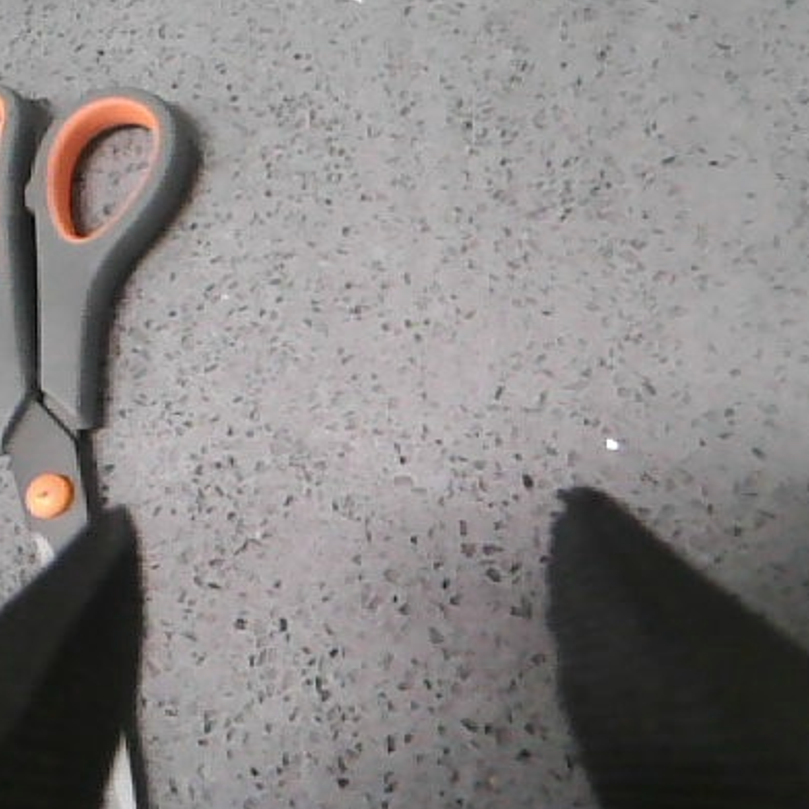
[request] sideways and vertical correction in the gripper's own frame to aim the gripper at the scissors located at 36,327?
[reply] It's 7.6 centimetres to the left and 2.2 centimetres down.
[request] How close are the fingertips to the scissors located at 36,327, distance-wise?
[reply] I'd put it at 15.5 centimetres.
